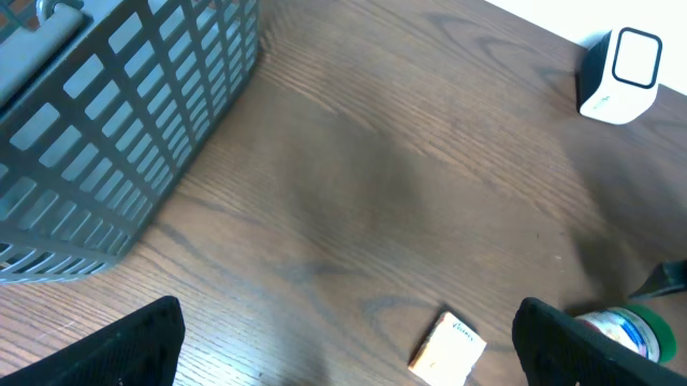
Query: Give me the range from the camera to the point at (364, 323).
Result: 39.1 centimetres or so.
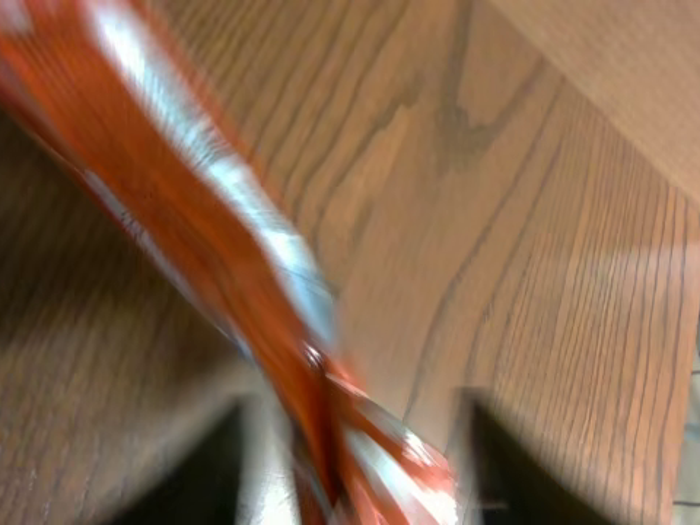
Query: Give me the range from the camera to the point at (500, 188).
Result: 24.8 centimetres or so.
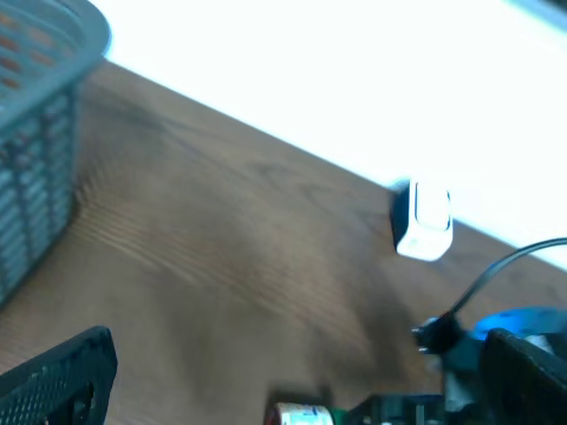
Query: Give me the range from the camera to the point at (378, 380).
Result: 51.6 centimetres or so.
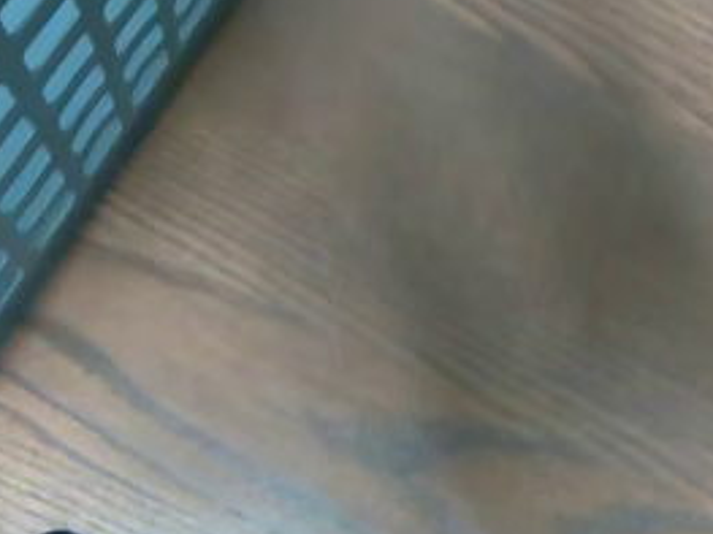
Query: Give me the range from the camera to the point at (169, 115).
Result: 44.4 centimetres or so.
